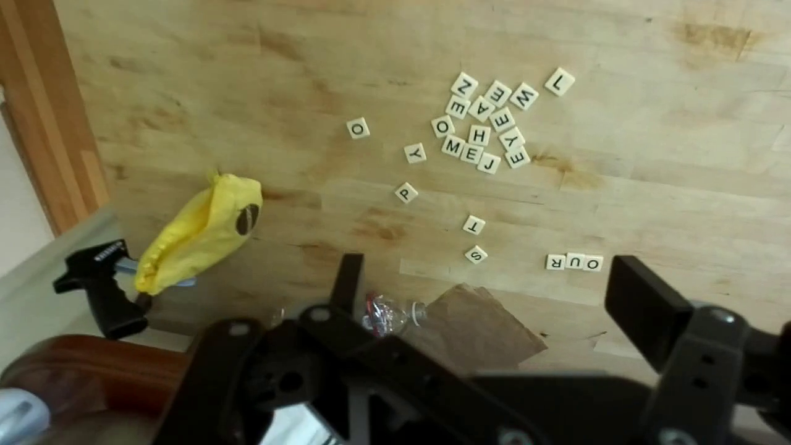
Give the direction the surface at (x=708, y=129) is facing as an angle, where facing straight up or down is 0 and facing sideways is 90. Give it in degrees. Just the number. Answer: 0
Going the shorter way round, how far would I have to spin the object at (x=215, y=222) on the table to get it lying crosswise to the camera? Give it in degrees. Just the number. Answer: 45
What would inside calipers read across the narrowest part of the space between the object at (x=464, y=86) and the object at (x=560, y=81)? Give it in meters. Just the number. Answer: 0.058
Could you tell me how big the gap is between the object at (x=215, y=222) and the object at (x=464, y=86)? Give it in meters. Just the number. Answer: 0.223
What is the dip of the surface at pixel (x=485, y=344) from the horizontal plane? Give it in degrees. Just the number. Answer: 21
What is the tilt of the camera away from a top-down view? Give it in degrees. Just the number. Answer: 34
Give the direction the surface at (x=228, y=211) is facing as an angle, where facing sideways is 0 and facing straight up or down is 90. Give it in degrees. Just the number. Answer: 33
